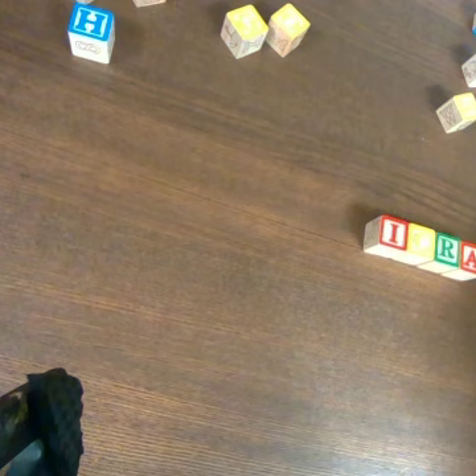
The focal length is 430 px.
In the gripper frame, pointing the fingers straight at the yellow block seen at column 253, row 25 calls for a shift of 3.8 centimeters left and 7.5 centimeters up.
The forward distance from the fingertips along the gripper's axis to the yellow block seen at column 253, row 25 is 37.4 centimeters.
